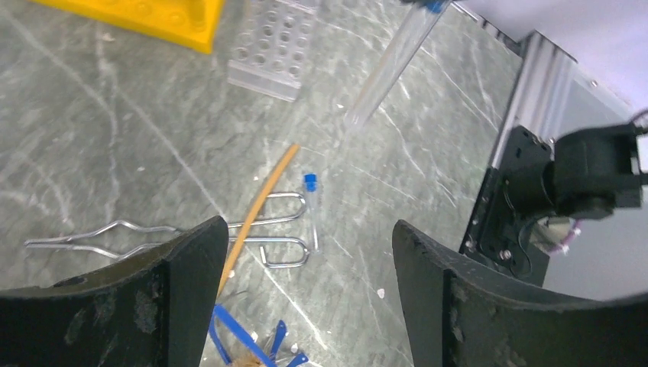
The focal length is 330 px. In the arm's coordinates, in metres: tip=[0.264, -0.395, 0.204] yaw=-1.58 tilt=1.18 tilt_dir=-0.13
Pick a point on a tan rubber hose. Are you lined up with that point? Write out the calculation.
Tan rubber hose: pixel (291, 152)
Going straight down, the gripper lands at: (260, 253)
Offset right in the image ≈ 0.026 m
Offset up in the image ≈ 0.108 m
Image right, in the arm's axes = (cos(yaw), sin(yaw)) = (cos(-1.58), sin(-1.58)) = (-0.009, -1.000)
Image up, in the arm's axes = (-sin(yaw), cos(yaw)) = (1.000, -0.009)
Move = offset right · image right + offset up · image up = 0.026 · (-0.009, -1.000) + 0.108 · (1.000, -0.009) = (0.108, -0.027) m
Goal = tip + move = (0.264, -0.395) + (0.108, -0.027) = (0.372, -0.422) m
Distance to move = √(0.108² + (-0.027)²) = 0.111 m
Lined up (within 0.02 m)? 0.111 ≥ 0.02, so no
